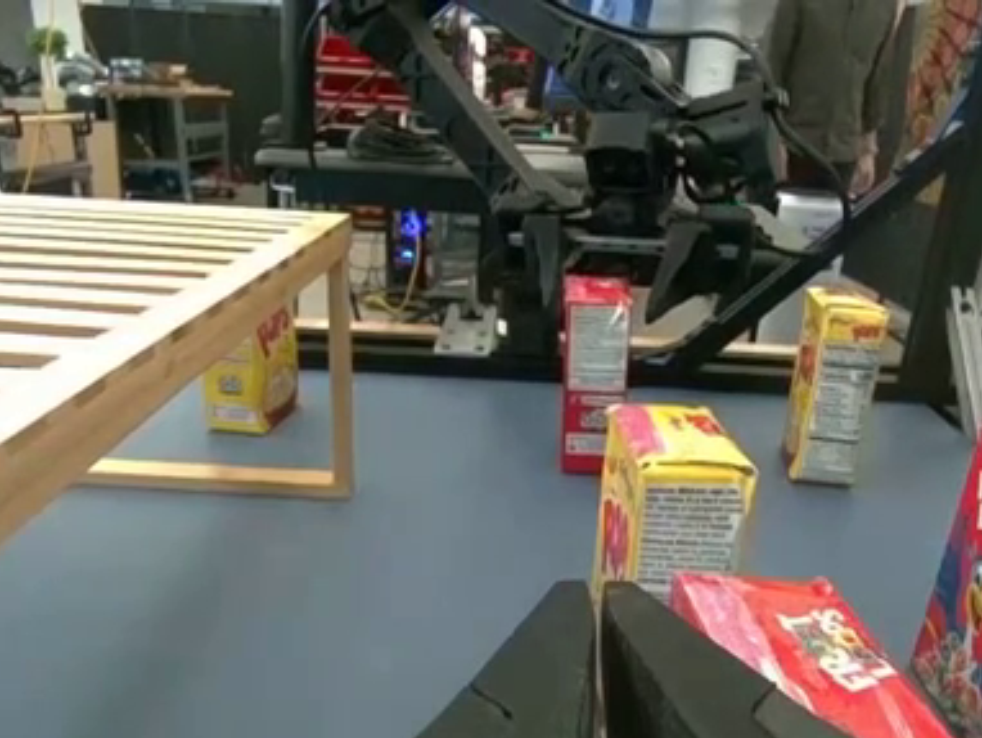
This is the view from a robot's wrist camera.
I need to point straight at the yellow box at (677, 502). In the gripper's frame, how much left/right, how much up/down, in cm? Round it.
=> It's 4 centimetres to the right and 5 centimetres down.
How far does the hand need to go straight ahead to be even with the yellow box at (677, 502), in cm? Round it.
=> 16 centimetres in the pointing direction.
